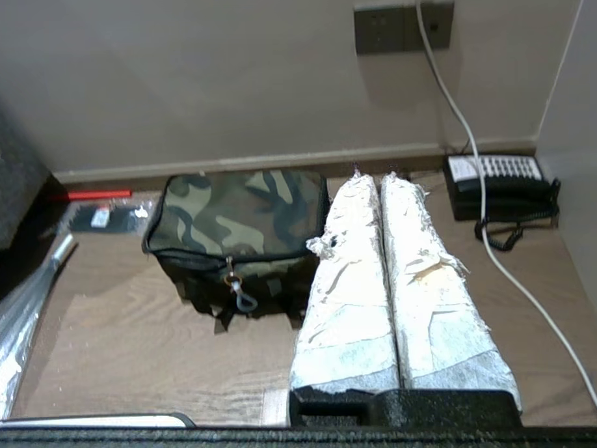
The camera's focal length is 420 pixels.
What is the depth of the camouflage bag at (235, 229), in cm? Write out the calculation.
True size ≈ 26.2 cm
Edges: (233, 173), (239, 312)
Apparent size = sqrt((239 - 233)^2 + (312 - 173)^2) = 139 px
Distance from the camera = focal length * true size / apparent size = 420 * 26.2 / 139 = 79.2 cm
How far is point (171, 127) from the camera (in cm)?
91.4
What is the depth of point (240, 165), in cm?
99.2
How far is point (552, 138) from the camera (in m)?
0.878
